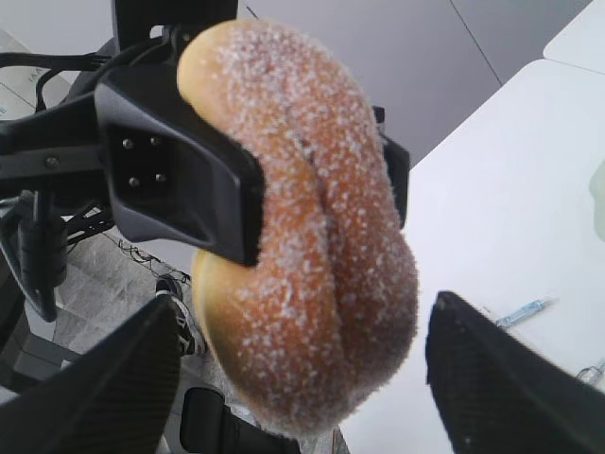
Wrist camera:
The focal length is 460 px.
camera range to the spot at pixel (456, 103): 158.5 centimeters.
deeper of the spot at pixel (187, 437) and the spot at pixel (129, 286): The spot at pixel (129, 286).
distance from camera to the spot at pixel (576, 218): 56.3 centimeters.
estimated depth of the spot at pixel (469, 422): 9.5 centimeters.
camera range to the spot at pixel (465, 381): 9.6 centimeters.
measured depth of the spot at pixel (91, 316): 327.0 centimeters.
